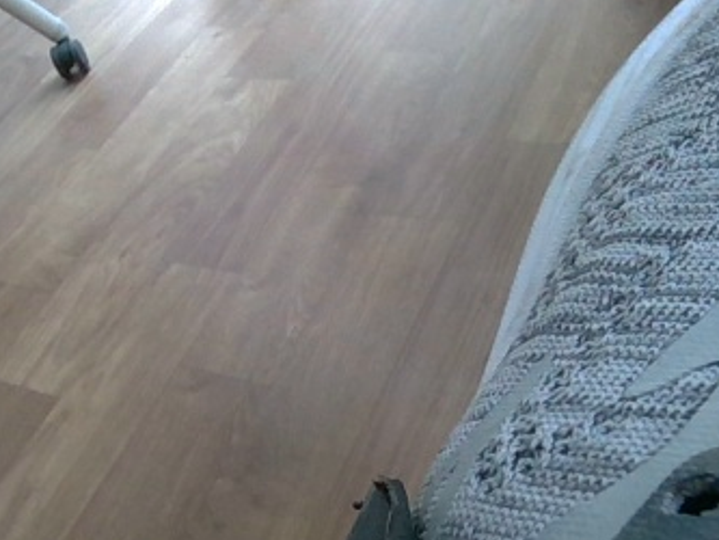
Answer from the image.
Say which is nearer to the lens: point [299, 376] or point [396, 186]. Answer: Point [299, 376].
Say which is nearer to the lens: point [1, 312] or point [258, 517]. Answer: Point [258, 517].
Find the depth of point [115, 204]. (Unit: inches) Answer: Around 39.9 inches.
